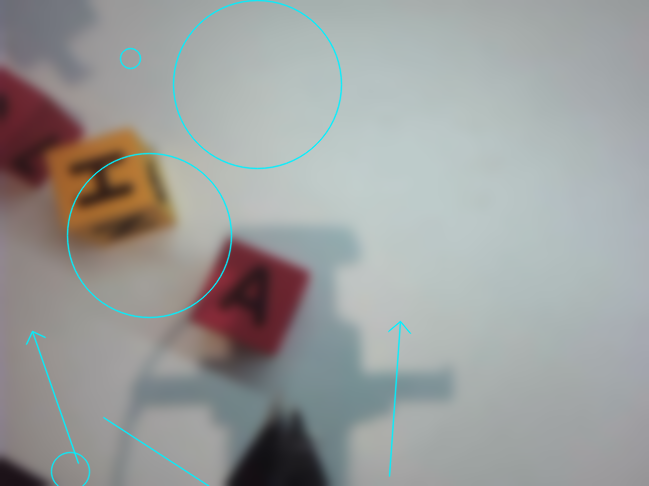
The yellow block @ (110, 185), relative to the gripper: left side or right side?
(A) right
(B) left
B
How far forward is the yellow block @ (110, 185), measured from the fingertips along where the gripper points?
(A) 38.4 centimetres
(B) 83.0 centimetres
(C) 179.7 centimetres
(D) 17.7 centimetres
D
